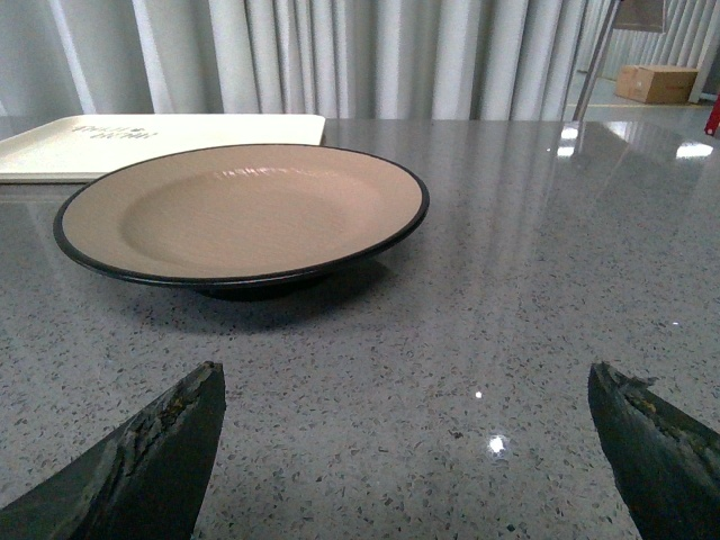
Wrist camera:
- How far ahead of the fingertips is the plate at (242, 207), measured along the gripper's pointing direction (meters)?
- 0.241 m
- does the gripper need to shift right to line up with the plate
(yes/no)
- no
